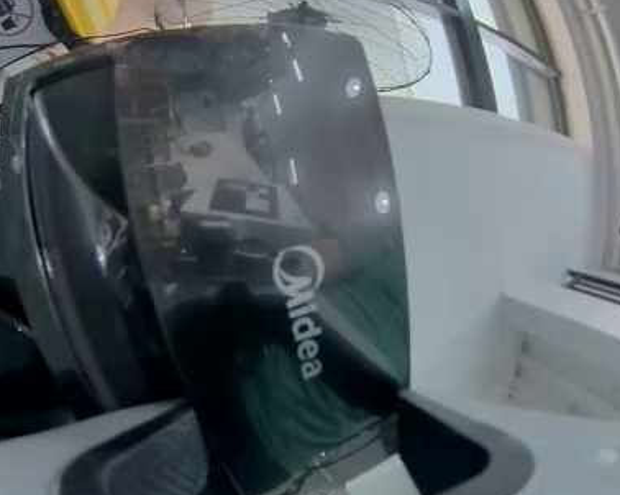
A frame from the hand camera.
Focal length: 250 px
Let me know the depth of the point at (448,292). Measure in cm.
around 126.4 cm
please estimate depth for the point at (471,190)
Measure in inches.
around 48.1 in
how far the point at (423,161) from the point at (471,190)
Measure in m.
around 0.372 m
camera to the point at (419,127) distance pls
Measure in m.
around 1.067 m
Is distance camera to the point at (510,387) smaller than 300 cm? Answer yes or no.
yes
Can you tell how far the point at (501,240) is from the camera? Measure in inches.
around 53.6 in
